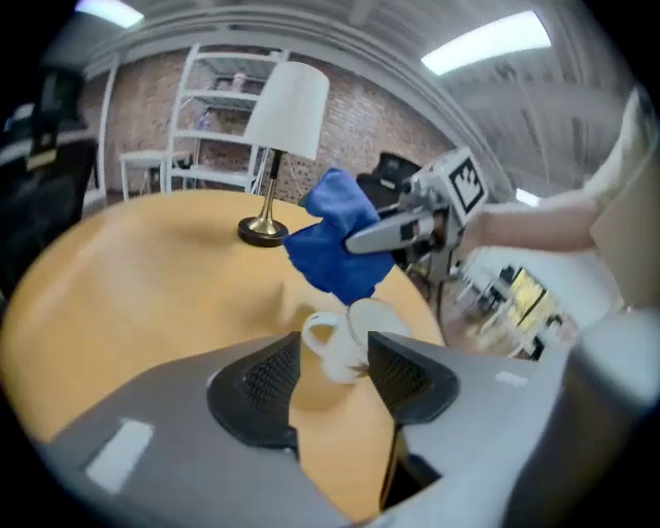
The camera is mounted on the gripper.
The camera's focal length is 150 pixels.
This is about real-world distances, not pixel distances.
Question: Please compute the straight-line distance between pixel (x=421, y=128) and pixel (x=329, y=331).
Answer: About 2.93 metres apart.

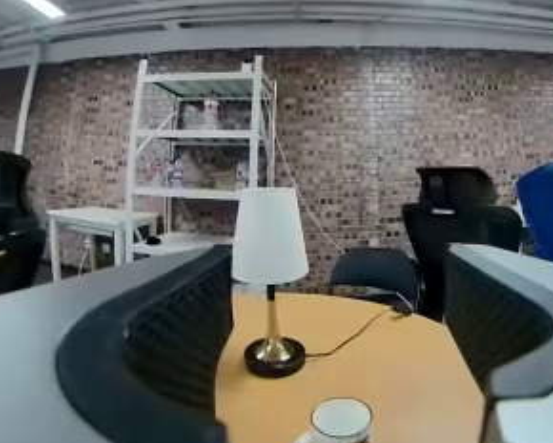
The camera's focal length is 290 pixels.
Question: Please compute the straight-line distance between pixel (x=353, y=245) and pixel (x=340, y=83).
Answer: About 1.42 metres apart.

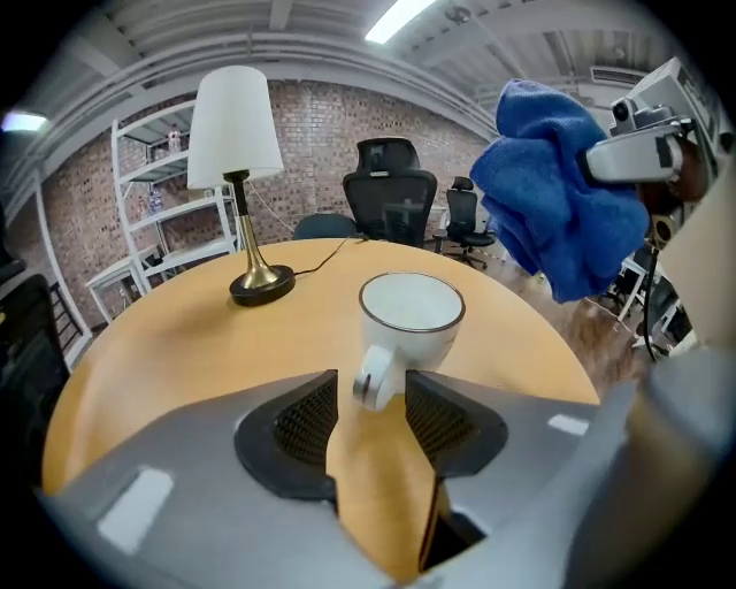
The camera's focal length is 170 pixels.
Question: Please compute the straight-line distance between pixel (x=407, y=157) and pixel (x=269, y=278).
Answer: About 0.79 metres apart.

